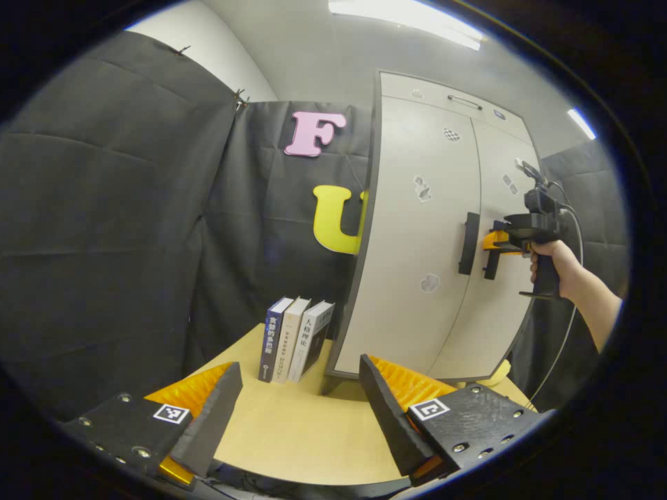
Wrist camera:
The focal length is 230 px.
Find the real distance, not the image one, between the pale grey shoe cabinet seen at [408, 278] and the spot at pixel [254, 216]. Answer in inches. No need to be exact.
around 29 inches
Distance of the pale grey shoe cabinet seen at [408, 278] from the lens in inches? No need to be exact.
around 19 inches
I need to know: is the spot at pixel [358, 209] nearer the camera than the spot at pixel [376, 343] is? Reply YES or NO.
NO
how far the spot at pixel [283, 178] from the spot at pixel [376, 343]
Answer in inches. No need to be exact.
around 34 inches
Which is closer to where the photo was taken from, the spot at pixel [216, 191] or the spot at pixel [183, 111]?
the spot at pixel [183, 111]
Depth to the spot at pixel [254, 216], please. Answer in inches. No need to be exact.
around 37 inches
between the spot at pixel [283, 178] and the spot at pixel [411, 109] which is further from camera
the spot at pixel [283, 178]
